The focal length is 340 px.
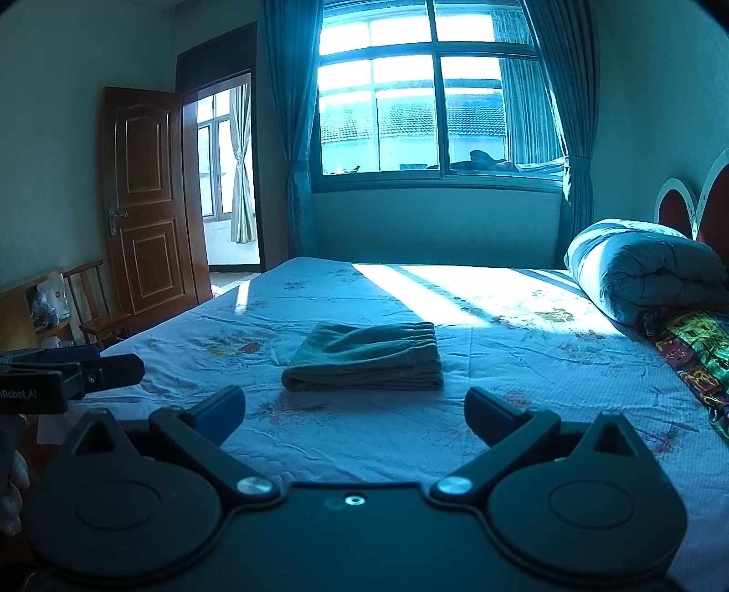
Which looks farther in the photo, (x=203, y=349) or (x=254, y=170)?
(x=254, y=170)

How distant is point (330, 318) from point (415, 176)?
1.367 meters

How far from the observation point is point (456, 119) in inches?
77.07

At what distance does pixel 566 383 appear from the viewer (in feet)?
1.825

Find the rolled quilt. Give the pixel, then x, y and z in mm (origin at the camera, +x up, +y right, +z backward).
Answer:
(647, 269), at (122, 845, -716)

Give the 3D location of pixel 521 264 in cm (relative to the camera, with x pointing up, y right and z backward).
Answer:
(27.8, 98.0, -185.9)

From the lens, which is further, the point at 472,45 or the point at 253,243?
the point at 253,243

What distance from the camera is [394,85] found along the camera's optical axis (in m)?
1.893

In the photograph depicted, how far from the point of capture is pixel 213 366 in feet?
2.374

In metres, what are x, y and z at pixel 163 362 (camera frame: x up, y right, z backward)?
(-0.126, -0.473, -0.727)

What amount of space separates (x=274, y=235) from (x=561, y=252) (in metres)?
1.853

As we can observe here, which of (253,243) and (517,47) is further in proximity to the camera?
(253,243)

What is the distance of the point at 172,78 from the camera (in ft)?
6.728

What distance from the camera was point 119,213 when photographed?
1875 millimetres

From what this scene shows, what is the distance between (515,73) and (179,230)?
2774mm

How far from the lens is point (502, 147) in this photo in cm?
198.0

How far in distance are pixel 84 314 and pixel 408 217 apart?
86.72 inches

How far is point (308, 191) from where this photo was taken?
6.697 ft
